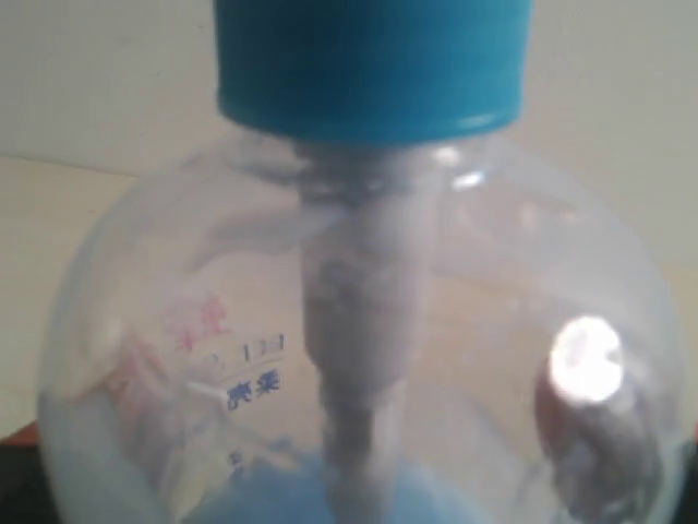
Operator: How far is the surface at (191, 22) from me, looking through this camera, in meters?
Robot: 0.421 meters
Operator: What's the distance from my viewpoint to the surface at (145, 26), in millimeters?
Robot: 426 millimeters
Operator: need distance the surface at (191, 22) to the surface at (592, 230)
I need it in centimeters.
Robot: 36.1 centimeters
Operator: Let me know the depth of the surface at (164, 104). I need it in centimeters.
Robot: 45.6 centimeters
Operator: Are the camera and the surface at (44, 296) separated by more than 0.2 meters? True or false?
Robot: true
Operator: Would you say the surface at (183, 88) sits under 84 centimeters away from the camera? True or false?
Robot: true
